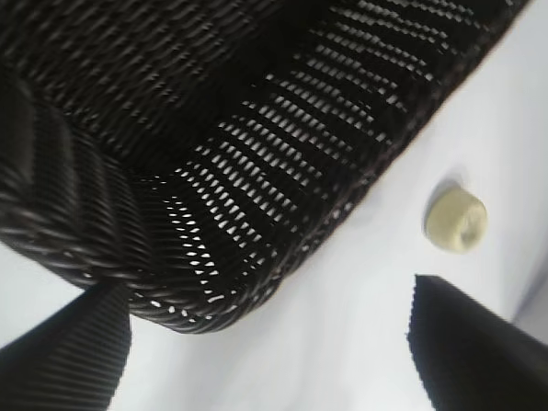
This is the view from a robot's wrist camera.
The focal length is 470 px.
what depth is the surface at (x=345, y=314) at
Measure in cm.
58.2
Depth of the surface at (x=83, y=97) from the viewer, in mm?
270
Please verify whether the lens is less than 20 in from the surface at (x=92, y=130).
yes
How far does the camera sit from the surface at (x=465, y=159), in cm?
63.8
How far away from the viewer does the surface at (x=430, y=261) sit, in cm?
68.2
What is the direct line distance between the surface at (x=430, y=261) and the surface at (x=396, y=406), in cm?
26.2
